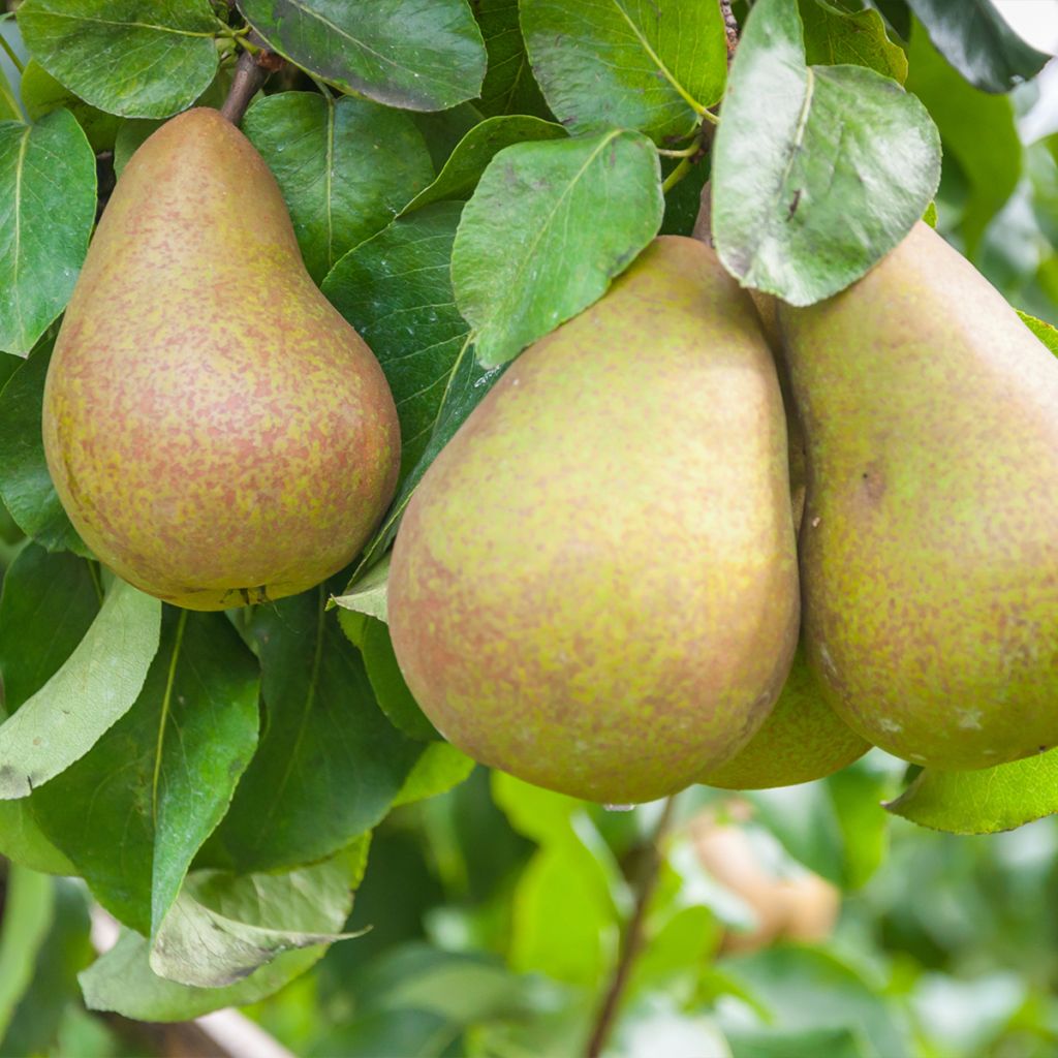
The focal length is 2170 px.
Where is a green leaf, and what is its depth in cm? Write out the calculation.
Location: (160, 772)
Edge pixels: (99, 901), (229, 625)
Size in the image = √((229 - 99)² + (901 - 625)²) = 305 px
True size ≈ 6.4 cm
Depth = focal length · true size / size in the image = 2170 · 6.4 / 305 = 45.5 cm
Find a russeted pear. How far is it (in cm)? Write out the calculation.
Location: (609, 546)
Edge pixels: (540, 783), (697, 241)
Size in the image = √((697 - 540)² + (783 - 241)²) = 564 px
True size ≈ 9.1 cm
Depth = focal length · true size / size in the image = 2170 · 9.1 / 564 = 35.0 cm
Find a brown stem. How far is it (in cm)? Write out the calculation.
Location: (249, 79)
Edge pixels: (227, 119), (267, 44)
Size in the image = √((267 - 227)² + (119 - 44)²) = 85 px
True size ≈ 1.6 cm
Depth = focal length · true size / size in the image = 2170 · 1.6 / 85 = 40.8 cm
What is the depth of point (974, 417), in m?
0.357
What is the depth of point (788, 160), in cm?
36.3
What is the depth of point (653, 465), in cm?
34.7
